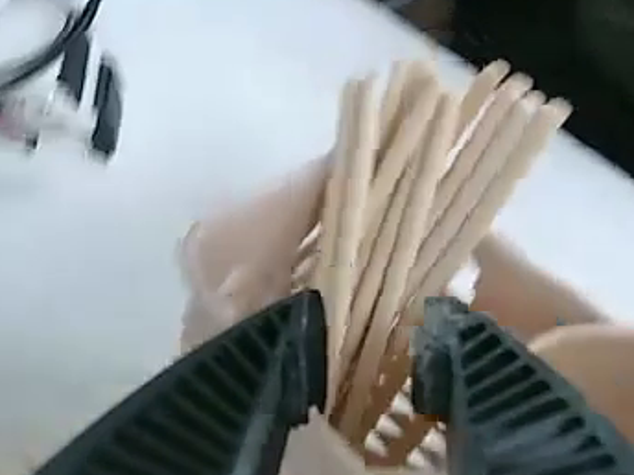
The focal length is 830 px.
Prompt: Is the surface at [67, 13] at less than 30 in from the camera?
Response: Yes.

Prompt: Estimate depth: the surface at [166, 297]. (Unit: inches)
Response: 14.5 in.

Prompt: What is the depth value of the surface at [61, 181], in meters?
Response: 0.400 m.

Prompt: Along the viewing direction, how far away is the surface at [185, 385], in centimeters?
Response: 11.3 cm.

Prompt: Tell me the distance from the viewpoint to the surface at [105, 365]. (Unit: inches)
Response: 13.5 in.

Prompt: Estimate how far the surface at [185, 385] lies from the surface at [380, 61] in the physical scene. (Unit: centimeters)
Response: 41.7 cm.

